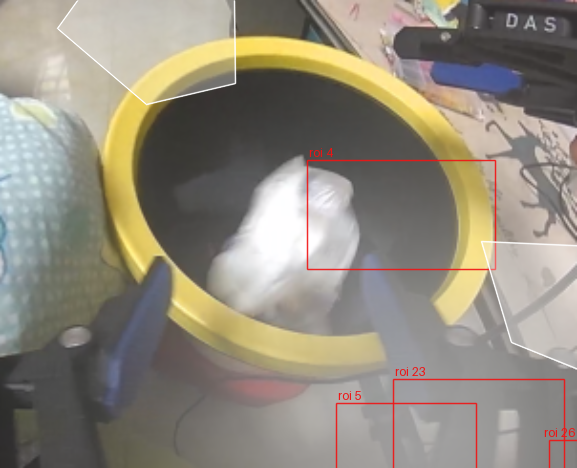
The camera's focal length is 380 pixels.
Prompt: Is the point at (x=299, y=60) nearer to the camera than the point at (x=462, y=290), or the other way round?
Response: Of the point at (x=462, y=290) and the point at (x=299, y=60), nearest the camera position is the point at (x=462, y=290).

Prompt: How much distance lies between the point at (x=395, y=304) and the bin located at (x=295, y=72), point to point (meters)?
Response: From the point at (x=395, y=304) to the bin located at (x=295, y=72) it is 0.269 meters.

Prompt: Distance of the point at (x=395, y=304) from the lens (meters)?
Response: The z-distance from the camera to the point at (x=395, y=304) is 0.097 meters.

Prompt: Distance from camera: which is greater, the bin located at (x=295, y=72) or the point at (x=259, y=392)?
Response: Between the bin located at (x=295, y=72) and the point at (x=259, y=392), the more distant from the lens is the point at (x=259, y=392).

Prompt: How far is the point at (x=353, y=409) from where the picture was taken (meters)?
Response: In camera coordinates, the point at (x=353, y=409) has a depth of 0.665 meters.

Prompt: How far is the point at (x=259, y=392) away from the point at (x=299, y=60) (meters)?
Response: The point at (x=299, y=60) lies at a distance from the point at (x=259, y=392) of about 0.375 meters.

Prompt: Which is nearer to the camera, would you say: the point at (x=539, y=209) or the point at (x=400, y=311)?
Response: Of the point at (x=400, y=311) and the point at (x=539, y=209), the one nearer the lens is the point at (x=400, y=311).

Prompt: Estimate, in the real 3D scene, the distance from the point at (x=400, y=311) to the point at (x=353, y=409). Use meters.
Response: The distance separating the point at (x=400, y=311) and the point at (x=353, y=409) is roughly 0.664 meters.

